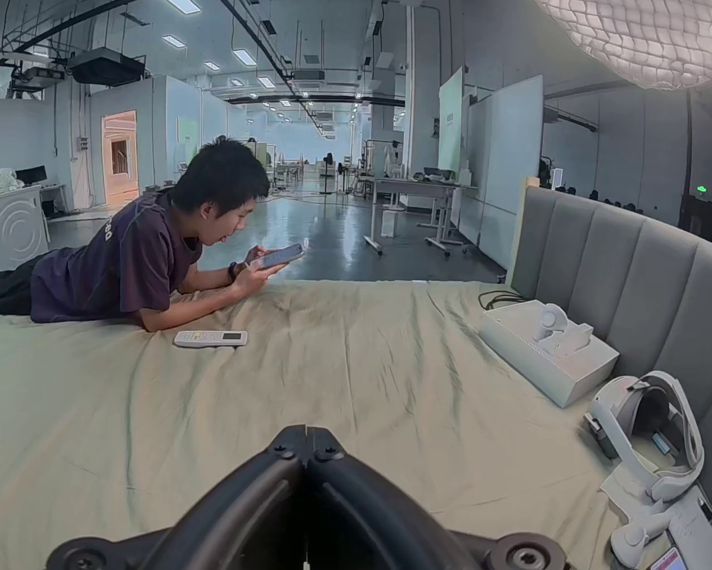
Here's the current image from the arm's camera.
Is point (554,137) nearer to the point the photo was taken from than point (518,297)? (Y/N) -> N
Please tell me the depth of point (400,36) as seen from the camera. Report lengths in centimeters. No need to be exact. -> 551 cm
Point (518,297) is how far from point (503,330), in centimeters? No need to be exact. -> 40 cm
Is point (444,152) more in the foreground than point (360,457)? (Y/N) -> N
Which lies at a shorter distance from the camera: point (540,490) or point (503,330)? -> point (540,490)
